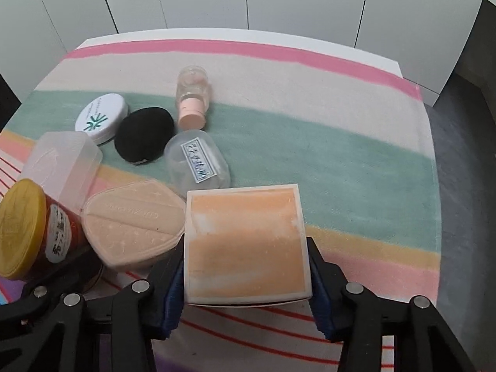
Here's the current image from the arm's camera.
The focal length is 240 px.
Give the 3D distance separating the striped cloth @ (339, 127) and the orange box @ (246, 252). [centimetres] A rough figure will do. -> About 14 centimeters
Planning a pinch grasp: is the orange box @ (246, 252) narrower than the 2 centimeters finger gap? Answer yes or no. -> No
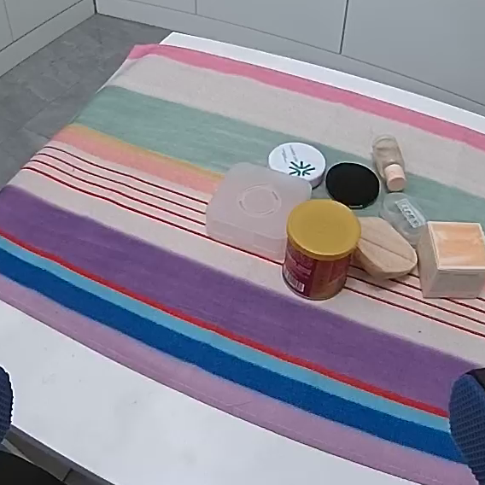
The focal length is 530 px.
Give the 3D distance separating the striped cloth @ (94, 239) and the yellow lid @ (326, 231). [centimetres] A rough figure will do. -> About 21 centimeters
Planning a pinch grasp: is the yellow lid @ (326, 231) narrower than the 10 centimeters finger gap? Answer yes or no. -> Yes
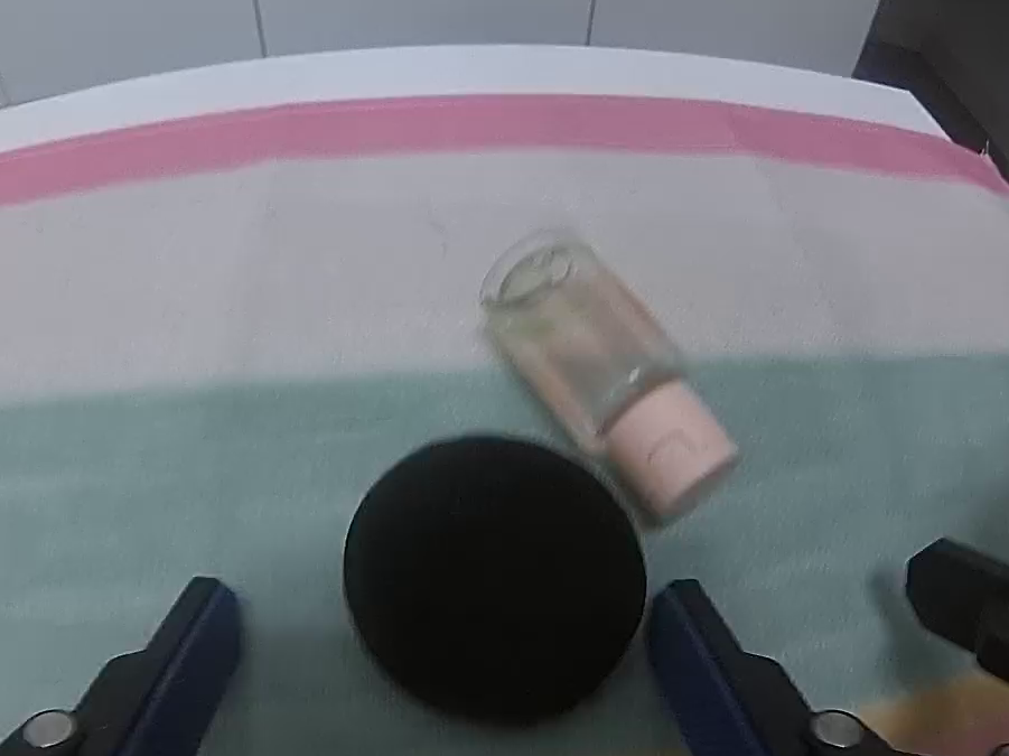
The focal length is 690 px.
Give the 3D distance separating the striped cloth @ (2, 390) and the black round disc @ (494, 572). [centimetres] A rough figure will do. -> About 13 centimeters
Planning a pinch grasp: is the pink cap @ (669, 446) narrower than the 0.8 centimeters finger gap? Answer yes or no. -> No
